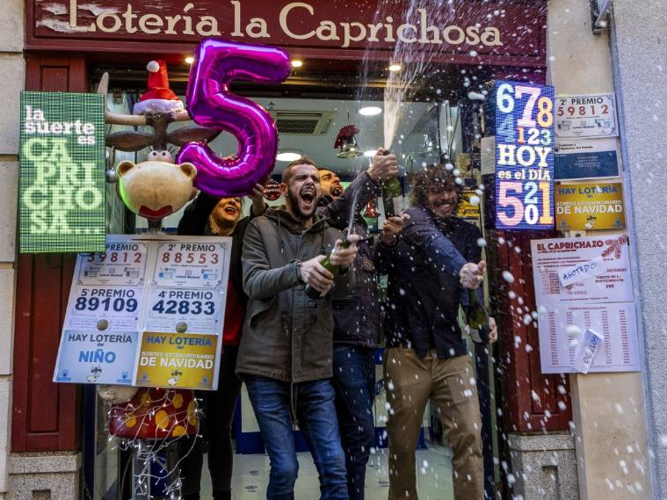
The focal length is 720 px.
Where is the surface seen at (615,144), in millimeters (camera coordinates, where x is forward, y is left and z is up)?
(5122, -1974, 741)

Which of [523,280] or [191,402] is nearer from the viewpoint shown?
[191,402]

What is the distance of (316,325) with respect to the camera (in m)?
4.10

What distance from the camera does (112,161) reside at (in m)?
4.66

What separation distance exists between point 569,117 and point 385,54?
1372 mm

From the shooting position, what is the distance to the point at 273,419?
3.98 meters

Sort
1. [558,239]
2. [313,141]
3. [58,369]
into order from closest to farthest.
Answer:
[58,369] → [558,239] → [313,141]

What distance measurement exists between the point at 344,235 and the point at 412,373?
1.05 meters

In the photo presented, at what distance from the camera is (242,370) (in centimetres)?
400

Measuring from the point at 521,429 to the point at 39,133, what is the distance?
12.0ft

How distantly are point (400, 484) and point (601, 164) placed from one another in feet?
8.47

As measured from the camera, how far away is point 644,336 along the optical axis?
491 cm

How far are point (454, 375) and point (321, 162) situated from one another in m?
2.73

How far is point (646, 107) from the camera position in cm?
510

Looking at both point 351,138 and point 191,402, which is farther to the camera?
point 351,138

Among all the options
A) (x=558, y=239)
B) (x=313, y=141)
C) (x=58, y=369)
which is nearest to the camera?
(x=58, y=369)

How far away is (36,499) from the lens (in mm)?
4324

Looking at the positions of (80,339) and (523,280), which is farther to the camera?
(523,280)

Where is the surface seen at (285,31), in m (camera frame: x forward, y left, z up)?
(4.90, 0.33, 1.50)

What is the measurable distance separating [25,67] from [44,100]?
1.47ft

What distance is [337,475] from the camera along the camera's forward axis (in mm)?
3909

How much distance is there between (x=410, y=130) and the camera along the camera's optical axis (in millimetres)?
5966

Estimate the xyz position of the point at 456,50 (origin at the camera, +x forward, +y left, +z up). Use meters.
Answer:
(5.14, -0.87, 1.42)
